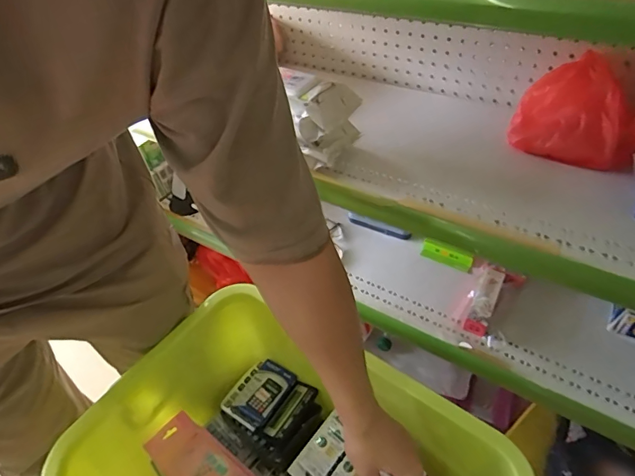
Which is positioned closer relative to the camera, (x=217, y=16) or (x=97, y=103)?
(x=217, y=16)

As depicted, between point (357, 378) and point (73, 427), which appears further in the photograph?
point (73, 427)

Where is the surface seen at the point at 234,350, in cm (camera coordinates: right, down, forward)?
(-14.6, 19.6, 74.4)

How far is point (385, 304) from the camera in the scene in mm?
826

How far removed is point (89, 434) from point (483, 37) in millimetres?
852

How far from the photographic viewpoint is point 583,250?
532 mm

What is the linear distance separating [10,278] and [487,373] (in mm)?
722

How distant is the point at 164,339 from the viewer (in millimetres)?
638

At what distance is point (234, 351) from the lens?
2.449 ft

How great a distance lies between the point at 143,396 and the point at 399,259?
1.931 feet

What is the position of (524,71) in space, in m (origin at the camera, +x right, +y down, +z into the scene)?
(0.368, -0.299, 0.756)

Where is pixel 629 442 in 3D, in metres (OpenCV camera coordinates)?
(0.462, 0.303, 0.651)

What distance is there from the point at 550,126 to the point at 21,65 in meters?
0.682

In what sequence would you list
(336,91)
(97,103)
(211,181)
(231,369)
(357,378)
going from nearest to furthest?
(97,103) < (211,181) < (357,378) < (336,91) < (231,369)

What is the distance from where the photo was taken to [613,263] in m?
0.513

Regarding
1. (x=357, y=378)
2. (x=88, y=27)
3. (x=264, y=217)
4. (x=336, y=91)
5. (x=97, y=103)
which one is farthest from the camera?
(x=336, y=91)

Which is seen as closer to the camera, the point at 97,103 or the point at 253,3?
the point at 253,3

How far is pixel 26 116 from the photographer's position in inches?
9.26

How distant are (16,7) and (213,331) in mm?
569

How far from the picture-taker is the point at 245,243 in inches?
13.04

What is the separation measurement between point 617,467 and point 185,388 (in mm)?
806

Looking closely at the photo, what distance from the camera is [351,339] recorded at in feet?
1.377

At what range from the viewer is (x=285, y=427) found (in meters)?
0.698
